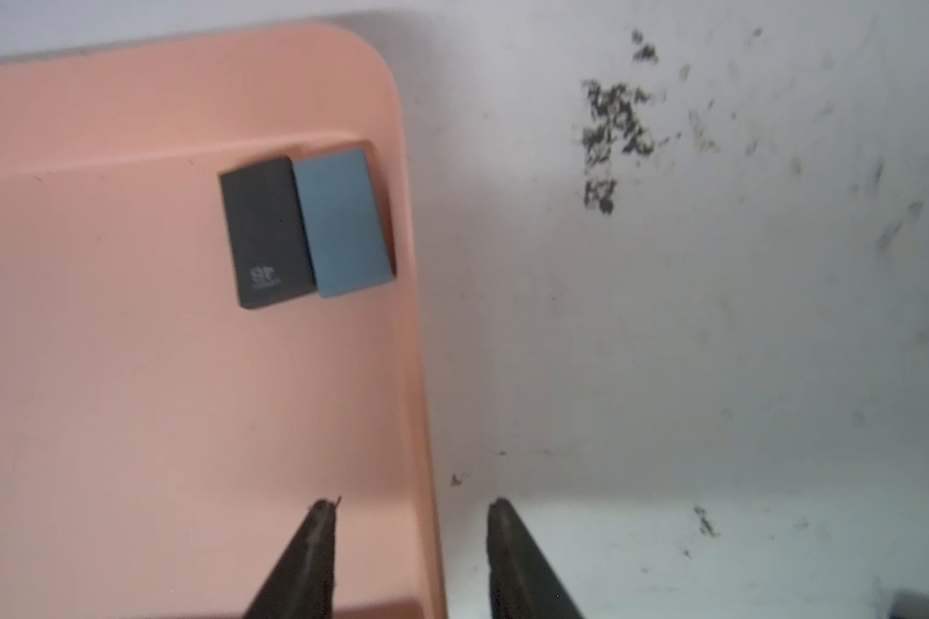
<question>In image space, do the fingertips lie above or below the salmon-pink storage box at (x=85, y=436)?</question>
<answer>Below.</answer>
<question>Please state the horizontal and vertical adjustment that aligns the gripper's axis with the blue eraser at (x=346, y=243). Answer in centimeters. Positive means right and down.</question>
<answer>(-2.2, -3.8)</answer>
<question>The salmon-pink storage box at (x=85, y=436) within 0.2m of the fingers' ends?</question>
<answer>Yes.</answer>
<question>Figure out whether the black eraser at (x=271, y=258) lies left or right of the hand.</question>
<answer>left</answer>
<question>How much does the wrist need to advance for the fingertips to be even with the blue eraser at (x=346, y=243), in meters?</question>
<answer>0.065</answer>
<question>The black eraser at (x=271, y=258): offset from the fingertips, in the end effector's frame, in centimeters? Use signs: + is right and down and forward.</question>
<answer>(-4.6, -3.4, 6.2)</answer>
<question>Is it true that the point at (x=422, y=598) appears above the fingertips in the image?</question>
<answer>No.</answer>
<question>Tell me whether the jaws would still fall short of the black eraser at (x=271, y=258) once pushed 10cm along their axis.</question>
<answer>No.</answer>
